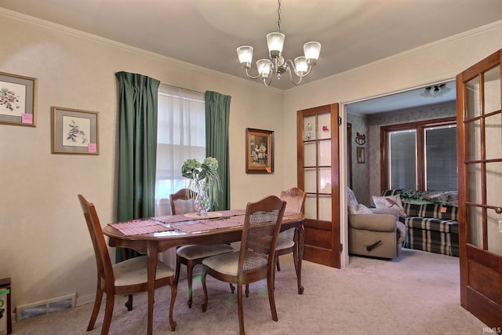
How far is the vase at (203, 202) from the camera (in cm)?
265.0
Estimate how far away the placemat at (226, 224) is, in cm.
234.4
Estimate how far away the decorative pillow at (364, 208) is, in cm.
414.1
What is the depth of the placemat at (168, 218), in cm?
251.8
